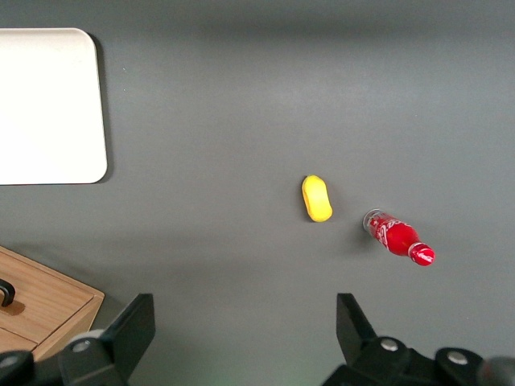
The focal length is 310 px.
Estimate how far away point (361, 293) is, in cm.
62.0
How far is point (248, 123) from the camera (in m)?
0.564
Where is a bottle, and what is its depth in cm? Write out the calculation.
Location: (394, 233)
Opposite edges: (391, 252), (407, 224)
Size in pixels = √((407 − 391)² + (252 − 224)²) = 32 px
Real size ≈ 5.3 cm
Depth = focal length × real size / size in pixels = 310 × 5.3 / 32 = 51.3 cm
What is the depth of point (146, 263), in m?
0.599
